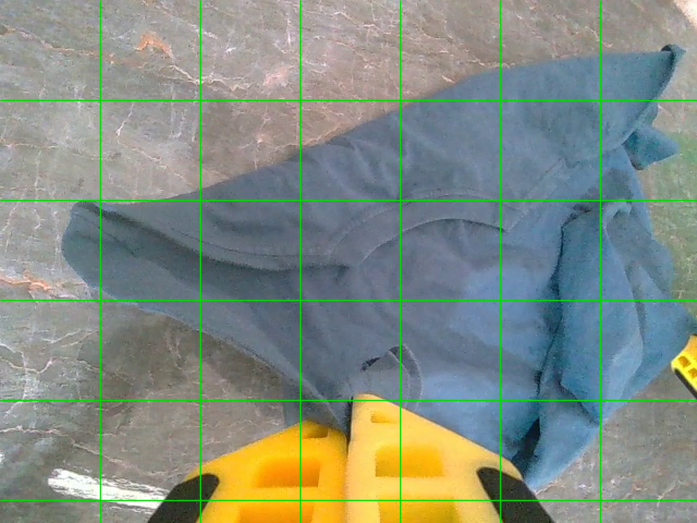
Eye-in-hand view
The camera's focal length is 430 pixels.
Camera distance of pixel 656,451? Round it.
44 cm.
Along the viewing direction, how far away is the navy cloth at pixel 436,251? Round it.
31 cm.
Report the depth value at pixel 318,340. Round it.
26 cm.
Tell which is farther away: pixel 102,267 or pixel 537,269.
Pixel 537,269.
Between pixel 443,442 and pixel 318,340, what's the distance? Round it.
19 cm.
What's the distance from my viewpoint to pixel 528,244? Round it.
35 cm.
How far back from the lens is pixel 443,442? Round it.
7 cm.
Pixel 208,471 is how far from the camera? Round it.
7 cm.
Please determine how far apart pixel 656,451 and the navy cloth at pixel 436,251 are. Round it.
35 cm.
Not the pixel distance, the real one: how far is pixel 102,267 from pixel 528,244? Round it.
30 cm.
